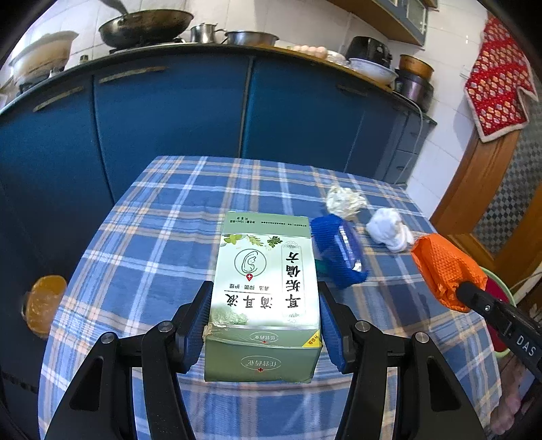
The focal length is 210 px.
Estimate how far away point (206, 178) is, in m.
0.325
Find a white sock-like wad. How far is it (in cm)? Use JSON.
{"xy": [389, 228], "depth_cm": 23.3}
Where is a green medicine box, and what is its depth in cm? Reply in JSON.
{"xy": [265, 290], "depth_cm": 10.4}
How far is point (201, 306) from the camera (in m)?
0.092
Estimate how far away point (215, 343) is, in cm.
8.6
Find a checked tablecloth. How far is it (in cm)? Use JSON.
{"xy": [162, 256], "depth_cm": 20.2}
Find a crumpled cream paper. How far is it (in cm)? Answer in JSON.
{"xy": [344, 199], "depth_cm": 25.4}
